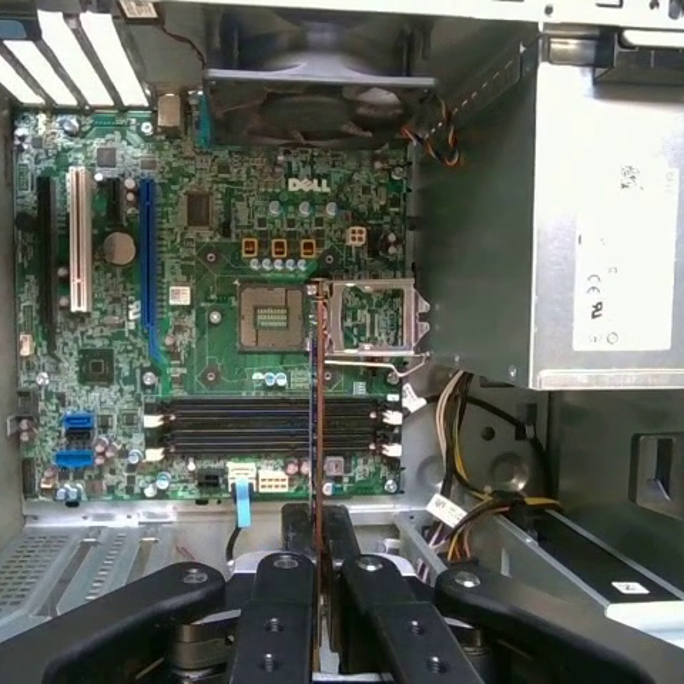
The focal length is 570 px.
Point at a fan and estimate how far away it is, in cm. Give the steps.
Position in the image: (314, 79)
Endpoints: (207, 74), (432, 84)
Size in pixels = √((432 - 207)² + (84 - 74)²) = 225 px
True size ≈ 8.6 cm
Depth = focal length × true size / size in pixels = 570 × 8.6 / 225 = 21.8 cm
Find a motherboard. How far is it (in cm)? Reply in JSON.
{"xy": [171, 252], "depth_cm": 35.3}
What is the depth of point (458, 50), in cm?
23.7
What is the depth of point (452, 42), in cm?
22.7
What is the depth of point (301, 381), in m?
0.365
